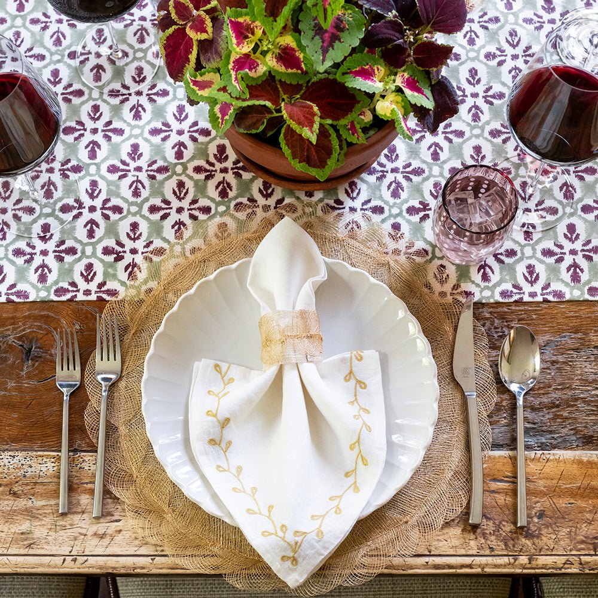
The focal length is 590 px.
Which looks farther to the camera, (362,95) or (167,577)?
(167,577)

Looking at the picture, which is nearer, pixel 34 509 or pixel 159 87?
pixel 34 509

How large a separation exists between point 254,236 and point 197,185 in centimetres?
13

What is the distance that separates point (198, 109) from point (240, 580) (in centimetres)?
68

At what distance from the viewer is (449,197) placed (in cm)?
86

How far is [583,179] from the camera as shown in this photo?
34.9 inches

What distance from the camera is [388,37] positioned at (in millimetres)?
623

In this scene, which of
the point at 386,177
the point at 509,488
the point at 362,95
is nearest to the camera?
the point at 362,95

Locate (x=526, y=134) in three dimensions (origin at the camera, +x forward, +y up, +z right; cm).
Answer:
(78, 22, 30)

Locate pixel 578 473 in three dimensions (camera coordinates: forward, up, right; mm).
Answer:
(758, -225, 361)

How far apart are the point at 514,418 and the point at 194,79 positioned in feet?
1.90

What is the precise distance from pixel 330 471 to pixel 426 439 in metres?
0.12

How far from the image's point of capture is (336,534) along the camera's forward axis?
663mm

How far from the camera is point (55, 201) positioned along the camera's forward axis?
87 cm

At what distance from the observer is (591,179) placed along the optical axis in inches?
34.9

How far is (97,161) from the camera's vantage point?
893 millimetres

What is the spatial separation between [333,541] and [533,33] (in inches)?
32.8

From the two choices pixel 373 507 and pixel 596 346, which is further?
pixel 596 346

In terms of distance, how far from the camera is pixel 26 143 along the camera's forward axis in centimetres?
75

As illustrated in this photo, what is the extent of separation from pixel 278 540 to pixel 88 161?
61 cm

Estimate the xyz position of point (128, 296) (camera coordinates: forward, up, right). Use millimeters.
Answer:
(815, 3, -237)

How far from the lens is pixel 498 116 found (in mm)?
912

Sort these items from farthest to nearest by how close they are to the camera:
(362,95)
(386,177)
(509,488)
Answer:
1. (386,177)
2. (509,488)
3. (362,95)
